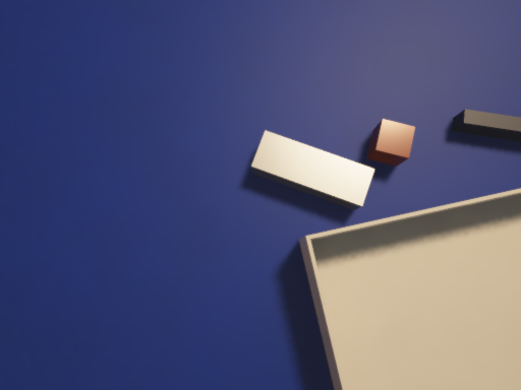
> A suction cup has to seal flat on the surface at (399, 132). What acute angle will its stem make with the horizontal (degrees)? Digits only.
90
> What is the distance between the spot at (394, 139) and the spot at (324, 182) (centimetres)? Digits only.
5.6
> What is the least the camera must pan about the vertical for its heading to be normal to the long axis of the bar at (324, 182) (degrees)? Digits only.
20
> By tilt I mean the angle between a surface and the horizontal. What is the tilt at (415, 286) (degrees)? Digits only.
0
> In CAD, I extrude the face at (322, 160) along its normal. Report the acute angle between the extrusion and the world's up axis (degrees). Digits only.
0
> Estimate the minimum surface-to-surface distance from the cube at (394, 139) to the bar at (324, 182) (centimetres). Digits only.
1.2
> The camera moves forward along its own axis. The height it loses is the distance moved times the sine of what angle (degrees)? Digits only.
80
